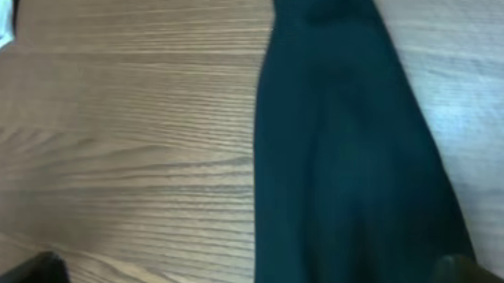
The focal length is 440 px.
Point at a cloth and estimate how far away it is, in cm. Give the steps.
Position in the image: (359, 223)
Edges: (254, 138), (445, 172)
Apparent size = sqrt((445 - 254)^2 + (172 - 138)^2) = 194 px
Actual size: about 15.9 cm
Distance = focal length * actual size / apparent size = 440 * 15.9 / 194 = 36.1 cm
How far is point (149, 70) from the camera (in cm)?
45.8
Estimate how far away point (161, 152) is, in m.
0.440
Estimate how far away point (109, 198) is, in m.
0.459
